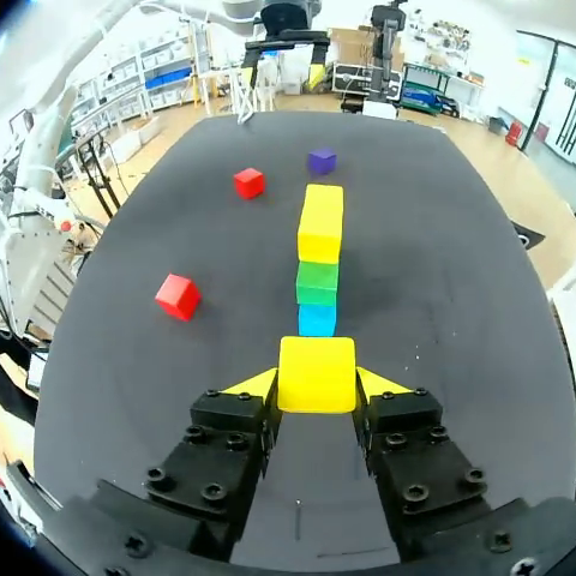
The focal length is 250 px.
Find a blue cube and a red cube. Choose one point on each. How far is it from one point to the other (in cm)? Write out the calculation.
Blue cube: pixel (316, 318), depth: about 20.3 cm
Red cube: pixel (178, 297), depth: about 20.1 cm
Difference across the image: about 12.6 cm
Depth difference = 20.3 - 20.1 = 0.2 cm
Total distance = sqrt(difference across the image^2 + depth difference^2) = sqrt(12.6^2 + 0.2^2) = 12.6 cm
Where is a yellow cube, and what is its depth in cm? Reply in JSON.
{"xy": [316, 366], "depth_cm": 9.8}
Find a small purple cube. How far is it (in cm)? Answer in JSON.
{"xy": [322, 161], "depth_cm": 35.5}
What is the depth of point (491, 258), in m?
0.286
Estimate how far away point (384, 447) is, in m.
0.062
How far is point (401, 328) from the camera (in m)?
0.227
